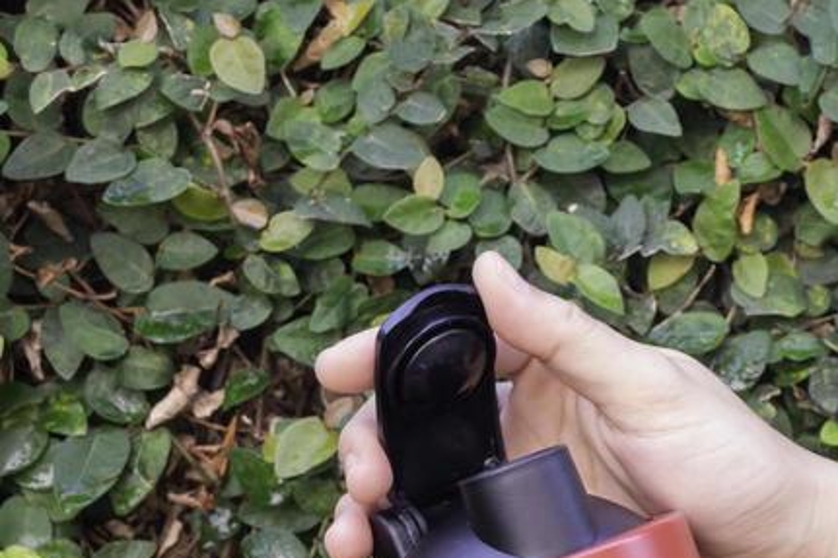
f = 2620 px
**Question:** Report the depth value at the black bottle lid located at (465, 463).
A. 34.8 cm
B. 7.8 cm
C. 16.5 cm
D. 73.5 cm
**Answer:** D. 73.5 cm

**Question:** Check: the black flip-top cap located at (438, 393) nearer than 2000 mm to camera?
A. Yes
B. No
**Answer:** A. Yes

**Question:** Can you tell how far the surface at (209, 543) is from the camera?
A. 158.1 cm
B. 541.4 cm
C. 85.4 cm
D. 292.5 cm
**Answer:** C. 85.4 cm

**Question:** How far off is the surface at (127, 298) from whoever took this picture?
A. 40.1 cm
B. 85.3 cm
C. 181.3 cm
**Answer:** B. 85.3 cm

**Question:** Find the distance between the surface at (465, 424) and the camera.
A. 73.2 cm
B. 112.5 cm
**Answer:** A. 73.2 cm

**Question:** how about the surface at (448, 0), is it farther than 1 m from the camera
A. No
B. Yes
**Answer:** A. No

